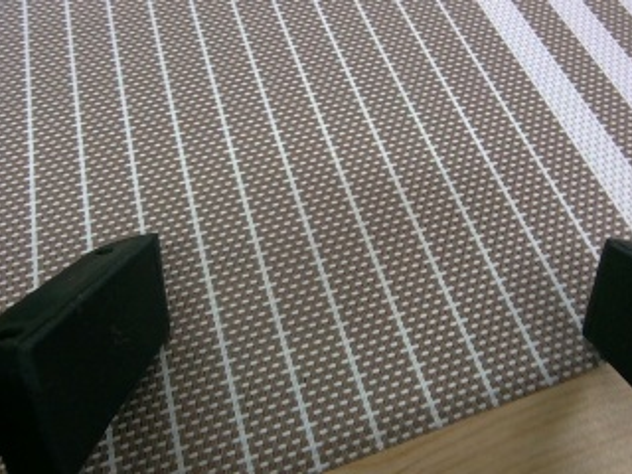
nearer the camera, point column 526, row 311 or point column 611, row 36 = Point column 526, row 311.
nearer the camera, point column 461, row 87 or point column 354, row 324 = Point column 354, row 324.
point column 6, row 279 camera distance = 4.1 inches.
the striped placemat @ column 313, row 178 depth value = 4.4 inches.
